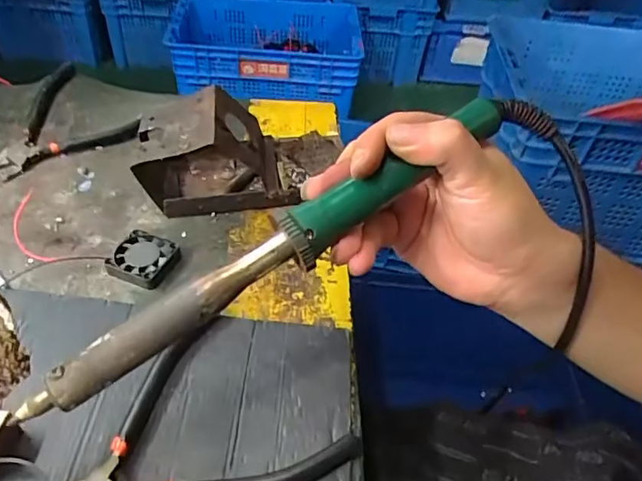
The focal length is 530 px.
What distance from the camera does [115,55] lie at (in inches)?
74.38

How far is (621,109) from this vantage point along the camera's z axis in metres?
0.816

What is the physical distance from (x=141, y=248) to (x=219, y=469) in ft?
0.561

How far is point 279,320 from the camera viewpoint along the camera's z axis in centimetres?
36.7

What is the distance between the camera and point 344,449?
0.292m

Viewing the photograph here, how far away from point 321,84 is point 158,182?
120.4 cm

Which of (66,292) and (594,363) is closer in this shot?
(594,363)

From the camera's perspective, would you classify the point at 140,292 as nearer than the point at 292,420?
No

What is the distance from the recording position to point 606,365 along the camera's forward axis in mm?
328

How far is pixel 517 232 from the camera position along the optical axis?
0.873 ft

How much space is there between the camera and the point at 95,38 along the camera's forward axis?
180.4 cm

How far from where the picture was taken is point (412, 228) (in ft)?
1.013

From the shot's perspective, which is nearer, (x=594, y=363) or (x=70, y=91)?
(x=594, y=363)

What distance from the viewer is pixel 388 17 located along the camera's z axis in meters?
1.842

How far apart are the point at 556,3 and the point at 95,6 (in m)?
1.574

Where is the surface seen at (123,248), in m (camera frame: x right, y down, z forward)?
(-0.144, 0.006, 0.387)

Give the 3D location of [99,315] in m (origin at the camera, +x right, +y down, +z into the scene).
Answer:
(-0.146, 0.049, 0.351)

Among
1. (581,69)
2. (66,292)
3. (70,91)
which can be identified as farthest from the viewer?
(581,69)

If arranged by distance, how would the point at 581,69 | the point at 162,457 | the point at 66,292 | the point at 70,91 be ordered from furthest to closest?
the point at 581,69 → the point at 70,91 → the point at 66,292 → the point at 162,457

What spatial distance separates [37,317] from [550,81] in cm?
117.2

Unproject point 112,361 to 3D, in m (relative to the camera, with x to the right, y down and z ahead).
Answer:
(-0.089, 0.052, 0.229)

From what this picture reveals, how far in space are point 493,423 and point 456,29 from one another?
68.04 inches

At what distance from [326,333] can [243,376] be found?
6.2 centimetres
